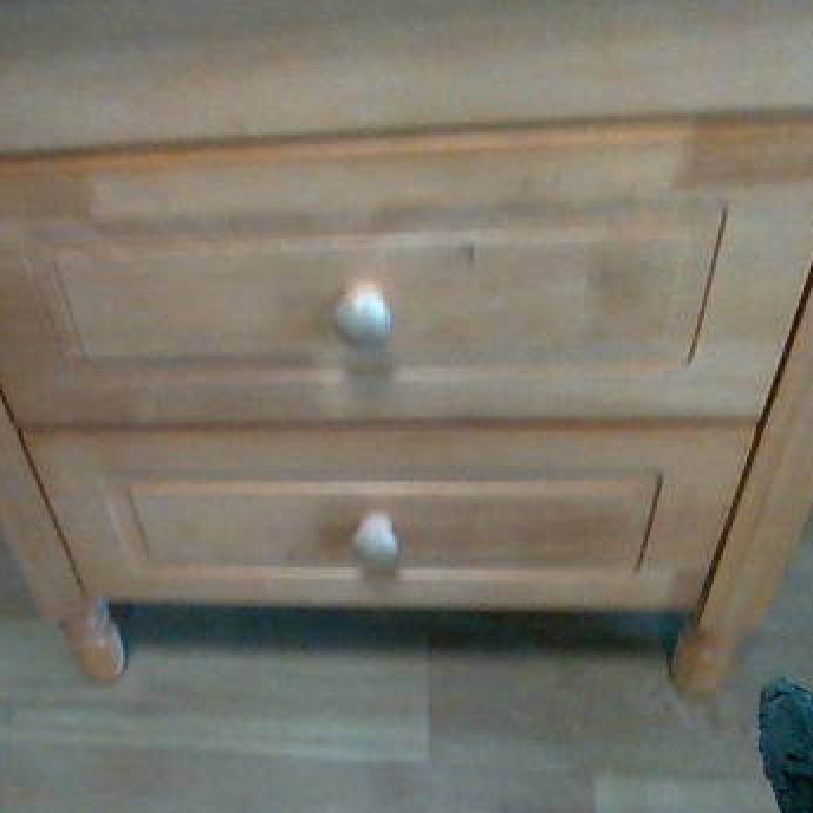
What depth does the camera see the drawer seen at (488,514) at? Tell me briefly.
I'd estimate 20.1 inches.
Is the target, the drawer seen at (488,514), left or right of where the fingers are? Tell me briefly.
right
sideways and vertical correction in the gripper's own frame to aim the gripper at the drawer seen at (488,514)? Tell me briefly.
It's 4.0 inches to the right and 7.7 inches down.
